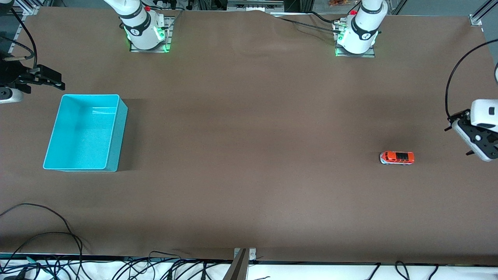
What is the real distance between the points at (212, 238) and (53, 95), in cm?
98.9
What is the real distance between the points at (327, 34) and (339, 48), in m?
0.100
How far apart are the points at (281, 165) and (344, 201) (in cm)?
28.8
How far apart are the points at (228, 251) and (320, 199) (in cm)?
41.3
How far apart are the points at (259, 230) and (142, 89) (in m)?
0.822
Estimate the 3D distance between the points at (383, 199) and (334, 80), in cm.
57.1
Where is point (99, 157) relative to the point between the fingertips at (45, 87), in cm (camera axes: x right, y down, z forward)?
-7.9, 21.8, 38.2
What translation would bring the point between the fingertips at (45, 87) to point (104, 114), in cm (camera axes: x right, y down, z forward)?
-9.2, 2.7, 44.8
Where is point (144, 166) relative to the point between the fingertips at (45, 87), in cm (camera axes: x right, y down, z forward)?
11.5, 25.5, 37.5
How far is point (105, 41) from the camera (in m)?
1.279
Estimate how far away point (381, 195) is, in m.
1.032
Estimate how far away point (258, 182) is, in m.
1.046
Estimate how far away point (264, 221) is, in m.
0.998
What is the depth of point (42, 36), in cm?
129.0
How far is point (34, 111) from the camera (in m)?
1.155
